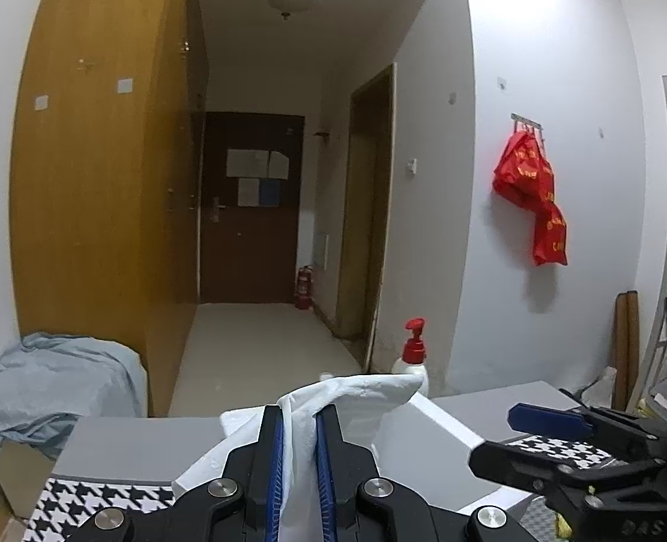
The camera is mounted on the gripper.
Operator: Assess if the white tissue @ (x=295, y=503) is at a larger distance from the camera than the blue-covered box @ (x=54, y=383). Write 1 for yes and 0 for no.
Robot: 0
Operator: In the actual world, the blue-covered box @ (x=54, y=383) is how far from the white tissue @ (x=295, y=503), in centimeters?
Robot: 121.3
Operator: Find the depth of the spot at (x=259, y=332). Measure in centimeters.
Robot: 307.4
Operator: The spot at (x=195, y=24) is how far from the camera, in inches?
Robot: 77.9
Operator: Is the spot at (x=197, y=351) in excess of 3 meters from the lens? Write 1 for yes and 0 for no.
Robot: 0
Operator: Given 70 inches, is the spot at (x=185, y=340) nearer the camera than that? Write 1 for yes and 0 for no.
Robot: 0
